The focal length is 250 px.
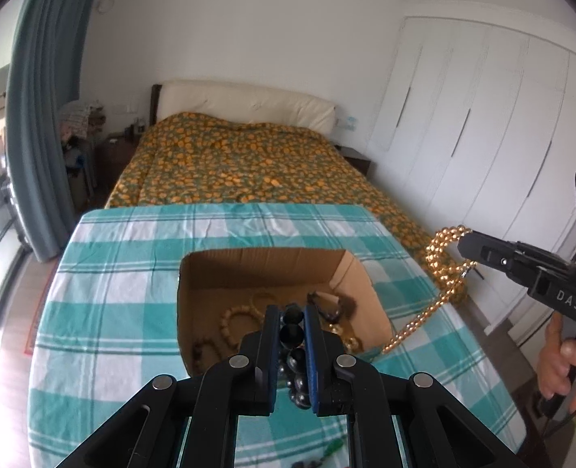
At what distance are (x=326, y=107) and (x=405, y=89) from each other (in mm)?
911

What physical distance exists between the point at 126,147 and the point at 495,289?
3211 millimetres

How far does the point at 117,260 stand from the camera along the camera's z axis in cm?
41.8

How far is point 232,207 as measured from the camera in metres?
0.658

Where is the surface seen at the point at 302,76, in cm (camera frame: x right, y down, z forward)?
(13.5, -152.2, 207.9)

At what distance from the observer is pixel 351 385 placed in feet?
0.222

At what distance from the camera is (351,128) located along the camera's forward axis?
259.9 centimetres

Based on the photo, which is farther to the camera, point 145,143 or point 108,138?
point 108,138

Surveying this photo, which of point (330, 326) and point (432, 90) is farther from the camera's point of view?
point (432, 90)

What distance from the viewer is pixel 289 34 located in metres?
1.772

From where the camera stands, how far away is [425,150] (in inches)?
79.82

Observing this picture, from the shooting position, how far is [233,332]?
0.356 m

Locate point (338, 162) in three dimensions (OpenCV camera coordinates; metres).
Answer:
(0.427, -0.612, 2.047)

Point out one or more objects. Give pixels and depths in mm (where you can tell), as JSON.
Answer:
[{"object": "black bead bracelet", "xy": [294, 357]}, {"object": "tan bead bracelet", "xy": [235, 325]}, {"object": "teal checked tablecloth", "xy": [121, 272], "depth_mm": 397}, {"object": "cardboard box", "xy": [357, 280], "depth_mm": 423}]

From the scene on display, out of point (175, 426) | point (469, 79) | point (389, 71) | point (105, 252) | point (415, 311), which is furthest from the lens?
point (389, 71)

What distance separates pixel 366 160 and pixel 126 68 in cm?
255.2

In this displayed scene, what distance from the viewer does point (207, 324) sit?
35.8 cm

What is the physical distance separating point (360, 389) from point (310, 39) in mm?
2616
